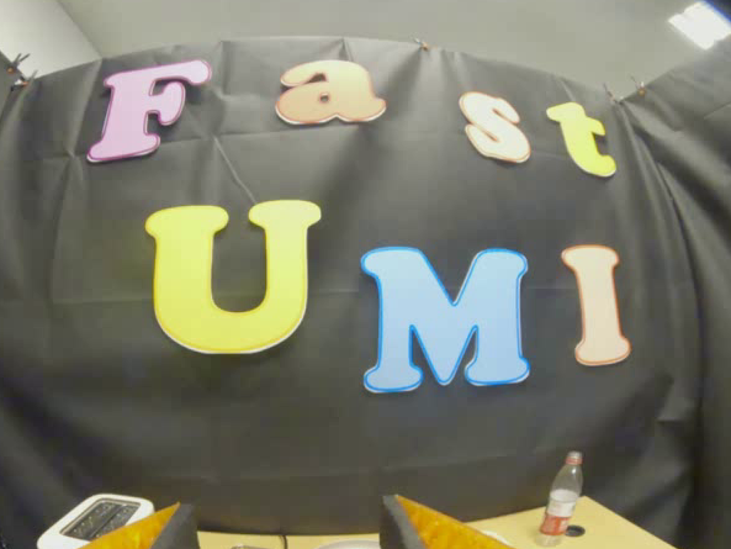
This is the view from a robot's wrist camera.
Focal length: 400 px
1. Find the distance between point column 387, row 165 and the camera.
roughly 84.3 centimetres
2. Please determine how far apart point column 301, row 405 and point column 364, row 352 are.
roughly 16.9 centimetres
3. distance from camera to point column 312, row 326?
roughly 73.7 centimetres
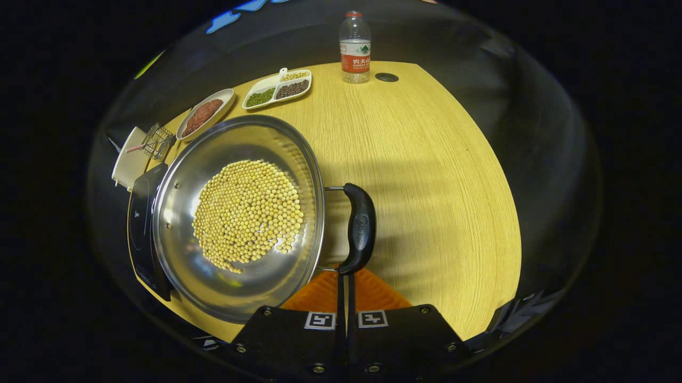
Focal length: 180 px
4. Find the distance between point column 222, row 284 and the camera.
roughly 15.4 centimetres
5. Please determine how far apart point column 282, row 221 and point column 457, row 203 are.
roughly 22.7 centimetres
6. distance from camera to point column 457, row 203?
roughly 19.1 centimetres
